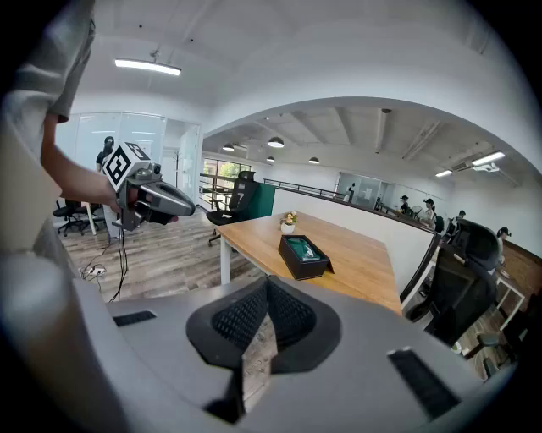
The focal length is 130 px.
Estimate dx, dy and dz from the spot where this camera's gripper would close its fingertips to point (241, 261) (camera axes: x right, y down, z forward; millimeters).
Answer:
(-396, 584, 1498)

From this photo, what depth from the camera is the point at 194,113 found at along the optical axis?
2603 mm

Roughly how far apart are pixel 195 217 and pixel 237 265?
1957 mm

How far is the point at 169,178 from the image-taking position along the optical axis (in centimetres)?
390.6

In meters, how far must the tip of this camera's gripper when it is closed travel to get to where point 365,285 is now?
0.60

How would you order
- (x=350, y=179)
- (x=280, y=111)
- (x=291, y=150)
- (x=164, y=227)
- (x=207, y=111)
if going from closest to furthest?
(x=280, y=111)
(x=164, y=227)
(x=207, y=111)
(x=350, y=179)
(x=291, y=150)

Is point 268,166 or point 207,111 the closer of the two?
point 207,111

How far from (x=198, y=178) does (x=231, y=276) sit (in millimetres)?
3200

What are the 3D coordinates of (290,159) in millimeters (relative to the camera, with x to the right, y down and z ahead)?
(975, -2981, 6618)

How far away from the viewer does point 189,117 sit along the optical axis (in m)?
2.56

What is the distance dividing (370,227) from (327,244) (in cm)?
62.5

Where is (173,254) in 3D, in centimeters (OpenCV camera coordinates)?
(-134.6, 56.1, 143.4)

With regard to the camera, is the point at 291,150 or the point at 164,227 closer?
the point at 164,227

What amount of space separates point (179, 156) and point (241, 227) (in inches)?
191.25

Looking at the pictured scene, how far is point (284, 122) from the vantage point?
4.29m

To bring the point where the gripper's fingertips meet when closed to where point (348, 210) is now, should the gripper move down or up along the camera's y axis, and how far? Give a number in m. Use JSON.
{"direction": "up", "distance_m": 0.089}

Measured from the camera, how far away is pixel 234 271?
1.42 m

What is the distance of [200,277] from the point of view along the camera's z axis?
3.982ft

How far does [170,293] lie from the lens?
902 mm

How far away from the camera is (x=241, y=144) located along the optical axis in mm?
5767

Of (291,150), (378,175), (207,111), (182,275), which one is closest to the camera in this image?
(182,275)

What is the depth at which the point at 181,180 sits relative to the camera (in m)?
3.90

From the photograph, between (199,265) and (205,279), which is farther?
(199,265)

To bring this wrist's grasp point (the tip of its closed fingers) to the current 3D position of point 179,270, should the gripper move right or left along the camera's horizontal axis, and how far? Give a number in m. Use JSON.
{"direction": "left", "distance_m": 1.080}

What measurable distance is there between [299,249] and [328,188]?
623.1 centimetres

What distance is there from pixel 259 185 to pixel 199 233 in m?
1.40

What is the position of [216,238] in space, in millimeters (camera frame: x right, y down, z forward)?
(-904, 394, 1949)
